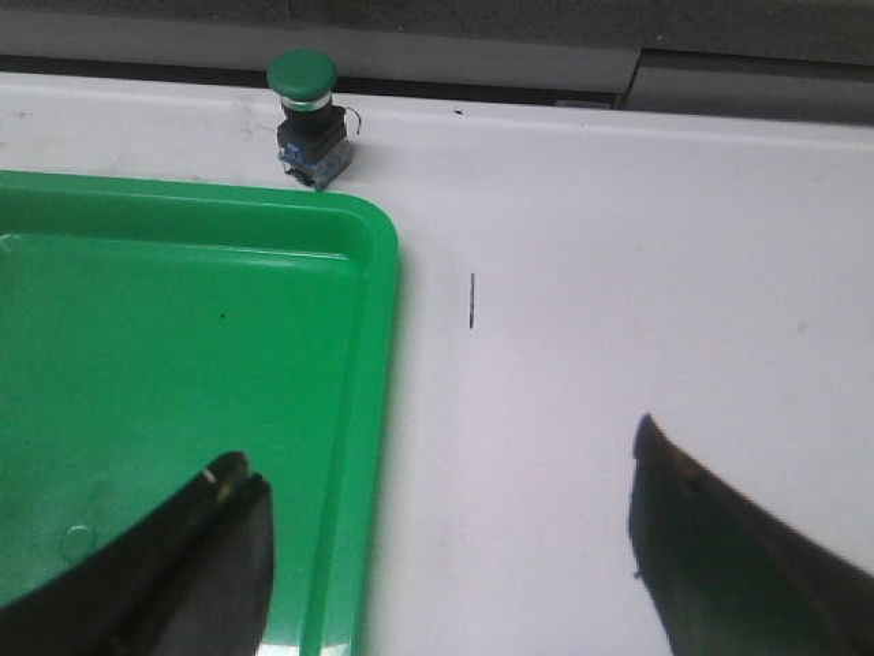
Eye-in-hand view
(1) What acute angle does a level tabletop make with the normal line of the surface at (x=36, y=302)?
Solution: approximately 90 degrees
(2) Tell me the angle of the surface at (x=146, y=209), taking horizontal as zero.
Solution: approximately 72 degrees
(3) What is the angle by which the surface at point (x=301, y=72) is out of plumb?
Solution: approximately 87 degrees
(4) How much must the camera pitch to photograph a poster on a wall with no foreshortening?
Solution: approximately 58 degrees
